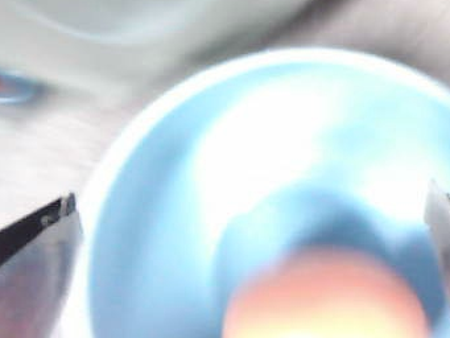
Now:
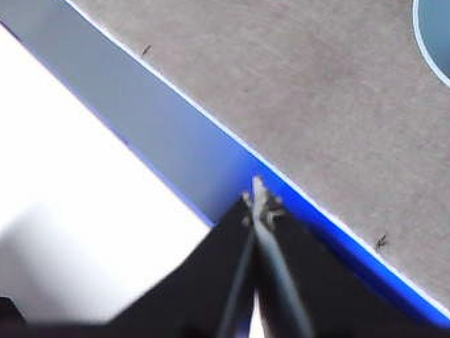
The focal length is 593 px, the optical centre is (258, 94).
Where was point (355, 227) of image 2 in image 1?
out of view
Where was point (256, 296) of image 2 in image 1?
on the gripper
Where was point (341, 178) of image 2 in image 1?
out of view
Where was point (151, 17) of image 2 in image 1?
out of view
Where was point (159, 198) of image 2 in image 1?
out of view
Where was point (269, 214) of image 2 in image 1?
on the gripper
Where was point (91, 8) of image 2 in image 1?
out of view
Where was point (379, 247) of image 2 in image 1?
out of view
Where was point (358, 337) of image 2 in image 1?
on the gripper
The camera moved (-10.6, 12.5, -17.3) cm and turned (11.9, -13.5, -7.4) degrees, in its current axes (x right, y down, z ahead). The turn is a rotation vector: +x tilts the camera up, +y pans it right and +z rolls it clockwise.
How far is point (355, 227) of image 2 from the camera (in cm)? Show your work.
Match in image 1: out of view, so can't triangulate
Depth by eye ≈ 34.3 cm
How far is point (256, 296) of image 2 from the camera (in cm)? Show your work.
Match in image 1: it moves with the camera, so can't triangulate
Depth by eye ≈ 12.0 cm
